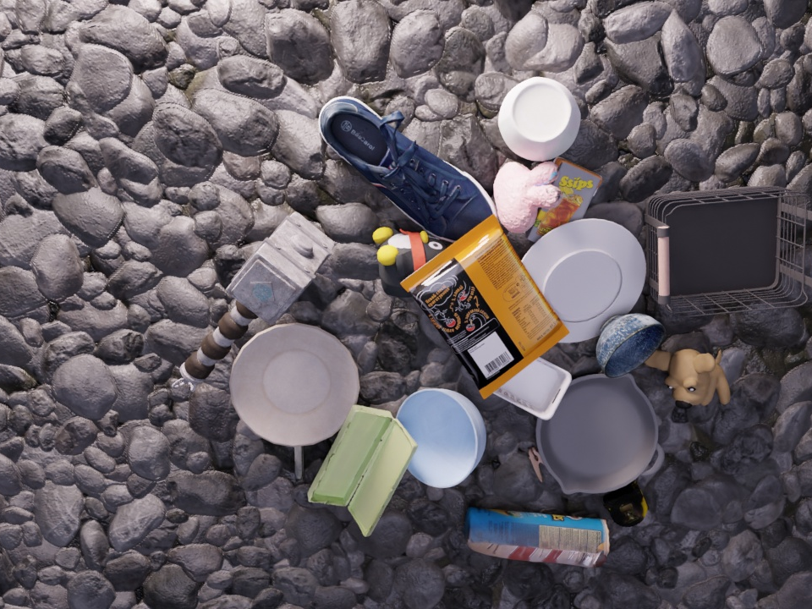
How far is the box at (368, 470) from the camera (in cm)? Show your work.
Edge pixels: (390, 412), (339, 507)
Actual span ≈ 16.6 cm
Span in pixels = √((390 − 339)² + (507 − 412)²) = 108 px
Focal length ≈ 780 px
Depth = focal length × actual span ÷ span in pixels = 780 × 16.6 ÷ 108 = 119.9 cm
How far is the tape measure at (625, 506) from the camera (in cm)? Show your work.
Edge pixels: (608, 514), (645, 498)
Actual span ≈ 6.6 cm
Span in pixels = √((645 − 608)² + (514 − 498)²) = 40 px
Depth = focal length × actual span ÷ span in pixels = 780 × 6.6 ÷ 40 = 128.7 cm
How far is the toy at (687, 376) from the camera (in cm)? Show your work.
Edge pixels: (646, 365), (721, 365)
Actual span ≈ 11.7 cm
Span in pixels = 721 − 646 = 75 px
Depth = focal length × actual span ÷ span in pixels = 780 × 11.7 ÷ 75 = 121.7 cm
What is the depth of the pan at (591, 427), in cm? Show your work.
Edge pixels: (535, 433), (658, 433)
Actual span ≈ 19.5 cm
Span in pixels = 658 − 535 = 123 px
Depth = focal length × actual span ÷ span in pixels = 780 × 19.5 ÷ 123 = 123.7 cm
